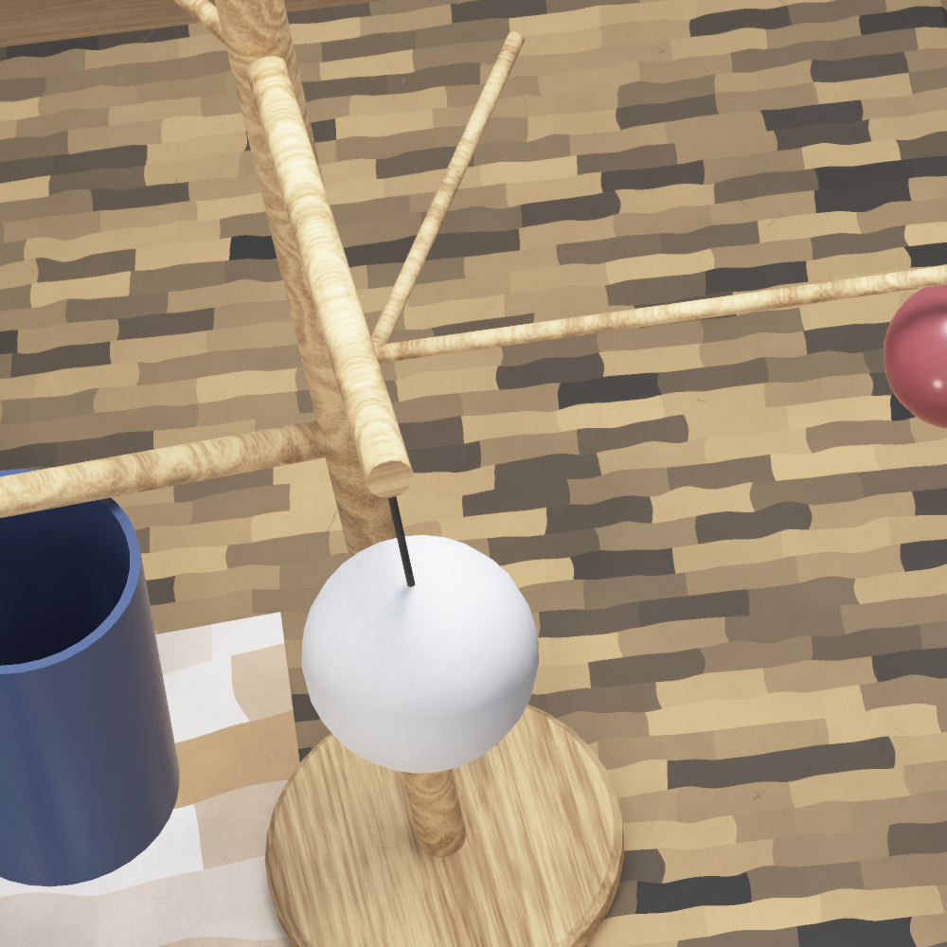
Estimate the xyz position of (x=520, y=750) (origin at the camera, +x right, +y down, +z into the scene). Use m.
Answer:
(0.017, 0.099, 1.191)

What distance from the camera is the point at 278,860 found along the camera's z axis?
117.4 cm

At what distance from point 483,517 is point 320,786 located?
0.458 feet

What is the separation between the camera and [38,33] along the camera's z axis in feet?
7.831

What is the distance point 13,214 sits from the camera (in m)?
1.401

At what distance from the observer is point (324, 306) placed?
2.540 feet

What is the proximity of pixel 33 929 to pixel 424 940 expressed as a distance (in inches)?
5.69

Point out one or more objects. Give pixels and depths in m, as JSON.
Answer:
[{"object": "ball", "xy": [419, 654], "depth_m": 0.769}]

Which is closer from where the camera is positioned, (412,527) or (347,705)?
(347,705)

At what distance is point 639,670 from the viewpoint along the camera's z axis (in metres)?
1.224

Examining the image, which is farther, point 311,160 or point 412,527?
point 412,527

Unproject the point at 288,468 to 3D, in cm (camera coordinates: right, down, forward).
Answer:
(-7.2, -0.2, 130.1)

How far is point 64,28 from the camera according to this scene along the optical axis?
2.387 metres

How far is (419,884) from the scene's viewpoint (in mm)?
1162

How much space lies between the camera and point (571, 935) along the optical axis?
1144mm

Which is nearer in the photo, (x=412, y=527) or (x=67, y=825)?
(x=67, y=825)

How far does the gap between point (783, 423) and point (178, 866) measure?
0.292 m

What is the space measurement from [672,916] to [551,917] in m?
0.044
